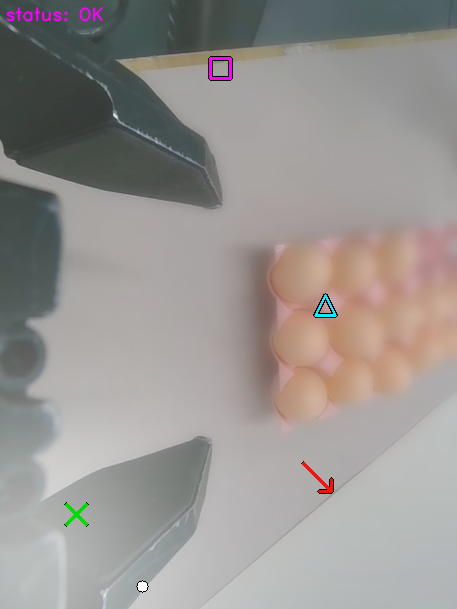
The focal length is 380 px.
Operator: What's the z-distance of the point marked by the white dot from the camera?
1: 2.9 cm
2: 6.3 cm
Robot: 2
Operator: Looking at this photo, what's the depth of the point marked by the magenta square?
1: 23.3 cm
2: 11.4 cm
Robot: 1
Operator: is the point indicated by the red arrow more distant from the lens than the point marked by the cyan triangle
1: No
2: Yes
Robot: 2
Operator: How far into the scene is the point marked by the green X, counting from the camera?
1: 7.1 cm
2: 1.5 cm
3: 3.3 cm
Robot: 1
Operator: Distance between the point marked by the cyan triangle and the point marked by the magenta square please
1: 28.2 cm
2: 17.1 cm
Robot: 2
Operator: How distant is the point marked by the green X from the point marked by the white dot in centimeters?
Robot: 1.8 cm.
